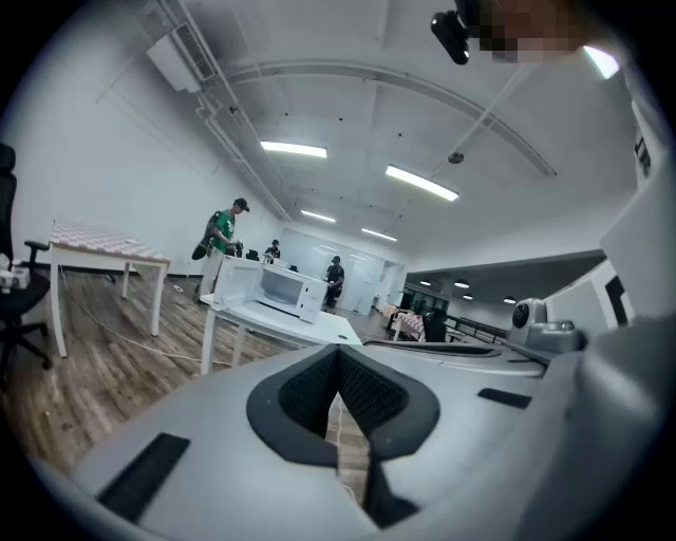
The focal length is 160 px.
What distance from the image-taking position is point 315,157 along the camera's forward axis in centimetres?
354.8

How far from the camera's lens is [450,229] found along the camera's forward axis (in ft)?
12.376

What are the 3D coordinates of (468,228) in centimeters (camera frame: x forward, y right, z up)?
(308.8, 311.1, 91.0)

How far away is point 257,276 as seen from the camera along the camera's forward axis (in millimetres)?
921

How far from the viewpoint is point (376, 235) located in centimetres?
586.2

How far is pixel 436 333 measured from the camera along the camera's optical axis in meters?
1.742

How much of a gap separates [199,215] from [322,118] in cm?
311.5

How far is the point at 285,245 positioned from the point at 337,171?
132.38 inches

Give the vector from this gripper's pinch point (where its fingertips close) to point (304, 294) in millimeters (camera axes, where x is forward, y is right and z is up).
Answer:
(829, -199, -109)

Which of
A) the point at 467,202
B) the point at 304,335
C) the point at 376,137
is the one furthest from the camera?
the point at 467,202

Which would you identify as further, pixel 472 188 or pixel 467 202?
pixel 467 202

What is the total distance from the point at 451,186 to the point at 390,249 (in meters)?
3.248

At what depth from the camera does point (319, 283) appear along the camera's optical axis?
3.011ft

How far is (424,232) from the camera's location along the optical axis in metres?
5.312

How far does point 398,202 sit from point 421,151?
209.6cm

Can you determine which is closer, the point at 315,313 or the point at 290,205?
the point at 315,313

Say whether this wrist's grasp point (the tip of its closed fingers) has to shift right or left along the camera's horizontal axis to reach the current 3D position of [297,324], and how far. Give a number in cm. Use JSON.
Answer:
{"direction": "left", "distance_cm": 22.1}

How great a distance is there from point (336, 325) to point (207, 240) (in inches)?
91.07

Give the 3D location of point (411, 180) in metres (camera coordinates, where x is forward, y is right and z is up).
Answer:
(2.139, 1.147, 1.337)

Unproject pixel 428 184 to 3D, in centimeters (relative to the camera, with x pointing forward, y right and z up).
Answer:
(206.5, 138.9, 125.7)

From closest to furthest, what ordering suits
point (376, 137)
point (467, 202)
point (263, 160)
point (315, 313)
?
point (315, 313) → point (376, 137) → point (467, 202) → point (263, 160)

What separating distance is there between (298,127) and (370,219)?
12.887 ft

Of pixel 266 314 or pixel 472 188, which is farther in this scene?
pixel 472 188

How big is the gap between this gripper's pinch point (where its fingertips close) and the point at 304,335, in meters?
0.689

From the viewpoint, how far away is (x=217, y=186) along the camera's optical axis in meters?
2.868

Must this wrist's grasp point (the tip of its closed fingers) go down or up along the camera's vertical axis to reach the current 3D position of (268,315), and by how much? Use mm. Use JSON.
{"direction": "down", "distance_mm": 209}

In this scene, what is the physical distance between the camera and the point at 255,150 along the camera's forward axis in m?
3.233
